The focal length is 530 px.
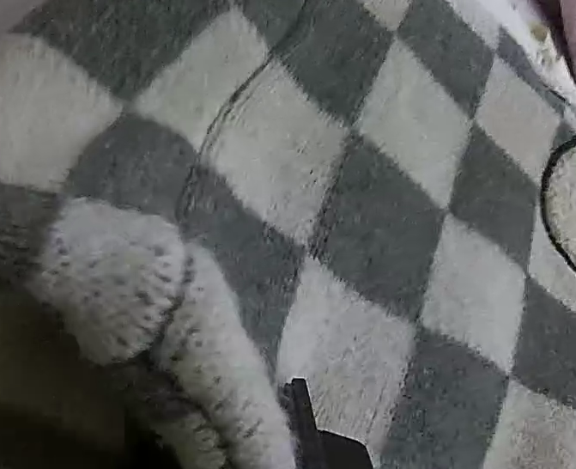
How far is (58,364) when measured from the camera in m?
0.12

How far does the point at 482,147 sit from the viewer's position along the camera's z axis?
196 mm

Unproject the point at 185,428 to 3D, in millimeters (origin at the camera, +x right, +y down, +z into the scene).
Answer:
(-15, 29, 76)

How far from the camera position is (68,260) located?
7.4cm

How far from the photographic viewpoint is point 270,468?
0.08 meters

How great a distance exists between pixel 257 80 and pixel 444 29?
10.6 cm

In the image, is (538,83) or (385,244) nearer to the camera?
(385,244)

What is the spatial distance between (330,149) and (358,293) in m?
0.04

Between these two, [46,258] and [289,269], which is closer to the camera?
[46,258]

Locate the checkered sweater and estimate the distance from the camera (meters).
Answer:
(334, 127), 0.146 meters

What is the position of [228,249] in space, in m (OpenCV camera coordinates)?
(-0.013, 0.003, 0.113)

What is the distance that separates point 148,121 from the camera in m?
0.11

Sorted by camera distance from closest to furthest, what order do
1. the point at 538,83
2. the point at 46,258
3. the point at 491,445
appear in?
the point at 46,258 < the point at 491,445 < the point at 538,83

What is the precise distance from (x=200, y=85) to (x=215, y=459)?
0.269 feet

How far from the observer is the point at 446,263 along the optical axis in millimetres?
162

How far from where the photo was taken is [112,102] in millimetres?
102

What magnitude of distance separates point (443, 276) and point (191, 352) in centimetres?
10.4

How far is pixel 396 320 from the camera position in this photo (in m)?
0.14
